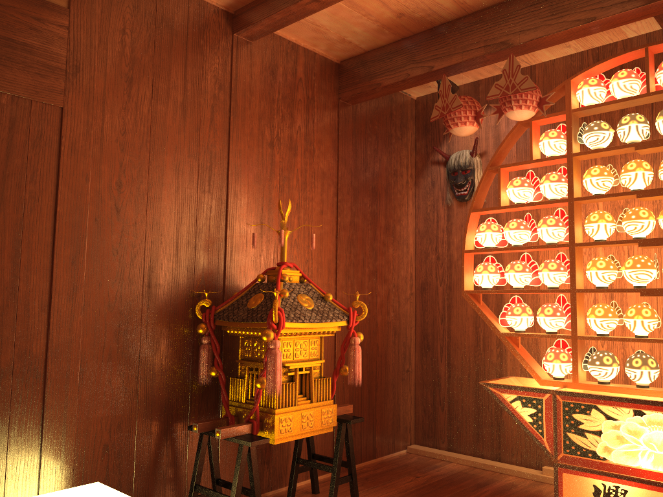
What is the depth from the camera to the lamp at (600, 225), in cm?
271.8
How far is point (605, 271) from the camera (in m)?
2.635
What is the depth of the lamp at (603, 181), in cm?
275.1
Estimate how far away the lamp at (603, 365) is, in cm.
266.0
